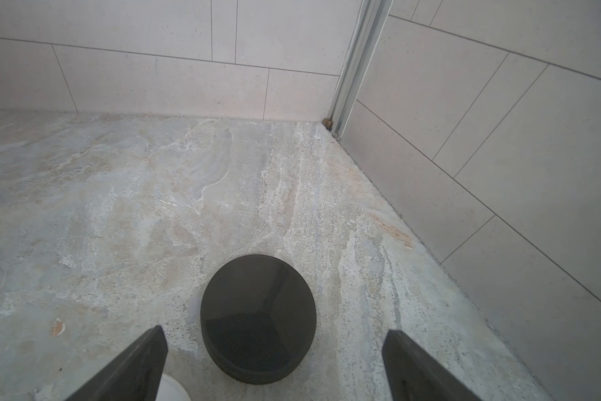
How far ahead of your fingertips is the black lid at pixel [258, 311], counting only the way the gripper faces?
5.7 centimetres
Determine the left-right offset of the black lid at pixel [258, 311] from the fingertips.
left 1.2 centimetres
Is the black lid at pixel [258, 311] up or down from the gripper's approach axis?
down
